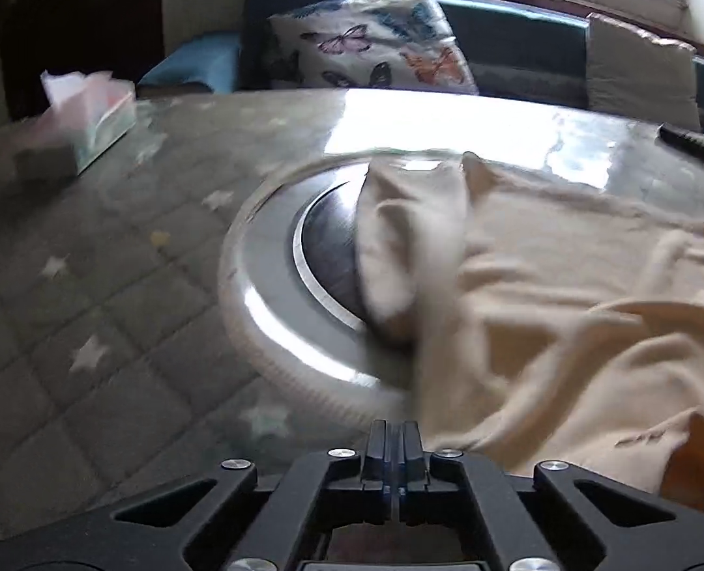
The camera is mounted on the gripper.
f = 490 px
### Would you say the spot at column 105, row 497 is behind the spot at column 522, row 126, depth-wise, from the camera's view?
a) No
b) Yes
a) No

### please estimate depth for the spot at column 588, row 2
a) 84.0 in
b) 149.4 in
a) 84.0 in

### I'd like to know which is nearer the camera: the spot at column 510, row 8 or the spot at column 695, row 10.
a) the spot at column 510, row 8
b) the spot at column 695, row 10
a) the spot at column 510, row 8

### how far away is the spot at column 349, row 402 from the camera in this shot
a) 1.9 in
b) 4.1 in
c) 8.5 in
c) 8.5 in

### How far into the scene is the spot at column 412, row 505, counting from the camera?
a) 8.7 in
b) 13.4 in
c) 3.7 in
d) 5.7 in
c) 3.7 in

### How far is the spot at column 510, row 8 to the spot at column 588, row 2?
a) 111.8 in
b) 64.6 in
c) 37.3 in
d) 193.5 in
c) 37.3 in

